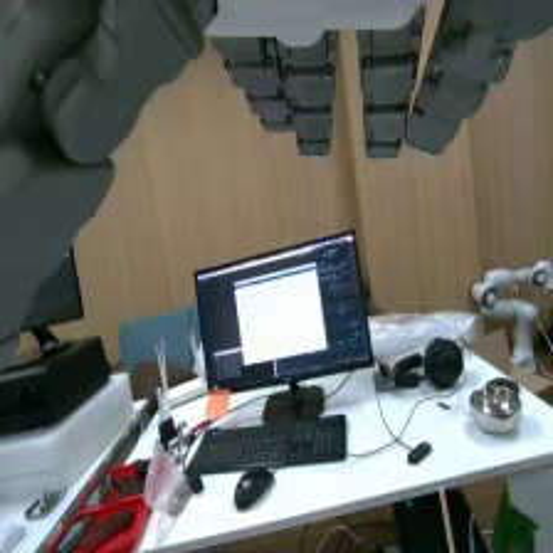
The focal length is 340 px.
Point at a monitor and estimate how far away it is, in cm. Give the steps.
Pixel: (290, 314)
Opposite edges: (202, 342), (366, 319)
Apparent span = √((366 − 202)² + (342 − 319)²) = 166 px
Actual span ≈ 53.8 cm
Depth = focal length × actual span ÷ apparent span = 340 × 53.8 ÷ 166 = 110.2 cm
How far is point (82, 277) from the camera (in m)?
2.952
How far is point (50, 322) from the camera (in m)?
1.086
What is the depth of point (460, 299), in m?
2.518
